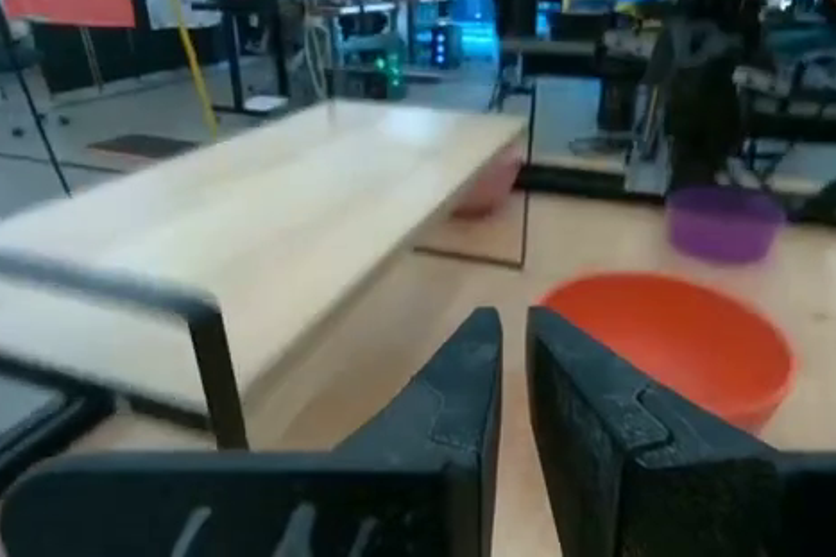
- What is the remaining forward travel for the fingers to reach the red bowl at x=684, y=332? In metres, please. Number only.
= 0.247
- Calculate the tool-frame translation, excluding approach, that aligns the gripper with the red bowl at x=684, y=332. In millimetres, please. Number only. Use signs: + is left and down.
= -136, 135
